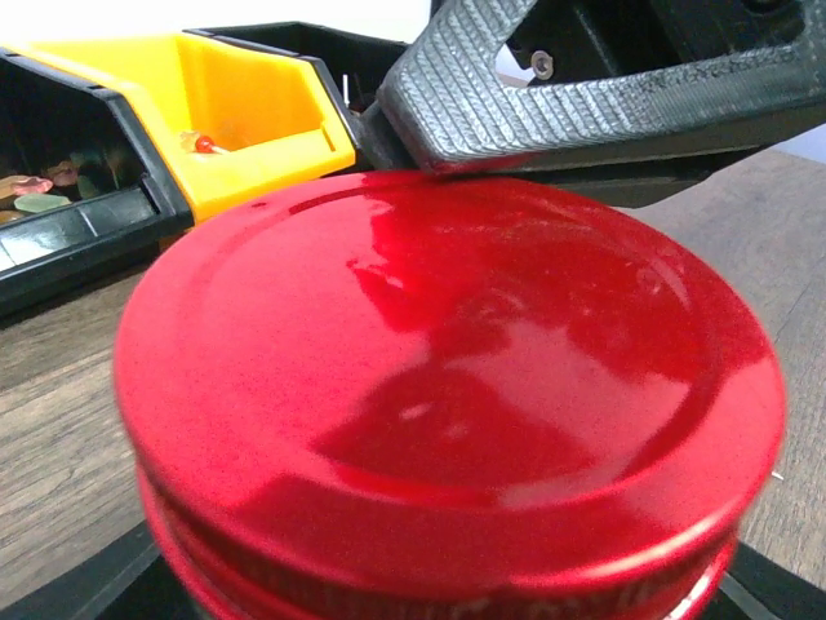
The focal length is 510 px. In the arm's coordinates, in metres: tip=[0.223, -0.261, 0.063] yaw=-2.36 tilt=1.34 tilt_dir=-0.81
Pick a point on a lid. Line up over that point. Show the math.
Lid: at (417, 386)
Where the gripper would land: (421, 498)
Offset right in the picture ≈ -0.006 m
Offset up in the picture ≈ -0.018 m, after correcting for the viewing angle (in raw pixels, the point is above the landing spot)
Picture right, in the arm's axes = (cos(yaw), sin(yaw)) = (cos(-2.36), sin(-2.36)) = (-0.710, -0.704)
Picture up, in the arm's axes = (-sin(yaw), cos(yaw)) = (0.704, -0.710)
Move = offset right × picture right + offset up × picture up = -0.006 × (-0.710, -0.704) + (-0.018) × (0.704, -0.710) = (-0.008, 0.017) m
Goal = tip + move = (0.223, -0.261) + (-0.008, 0.017) = (0.215, -0.244) m
Length of the move = √((-0.008)² + 0.017²) = 0.019 m
Already lined up (within 0.02 m)? 0.019 < 0.02, so yes
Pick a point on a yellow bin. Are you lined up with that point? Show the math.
Yellow bin: at (265, 109)
Where the gripper would land: (421, 498)
Offset right in the picture ≈ -0.107 m
Offset up in the picture ≈ 0.315 m
Picture right, in the arm's axes = (cos(yaw), sin(yaw)) = (cos(-2.36), sin(-2.36)) = (-0.710, -0.704)
Picture up, in the arm's axes = (-sin(yaw), cos(yaw)) = (0.704, -0.710)
Move = offset right × picture right + offset up × picture up = -0.107 × (-0.710, -0.704) + 0.315 × (0.704, -0.710) = (0.298, -0.148) m
Goal = tip + move = (0.223, -0.261) + (0.298, -0.148) = (0.521, -0.409) m
Length of the move = √(0.298² + (-0.148)²) = 0.333 m
Lined up (within 0.02 m)? 0.333 ≥ 0.02, so no
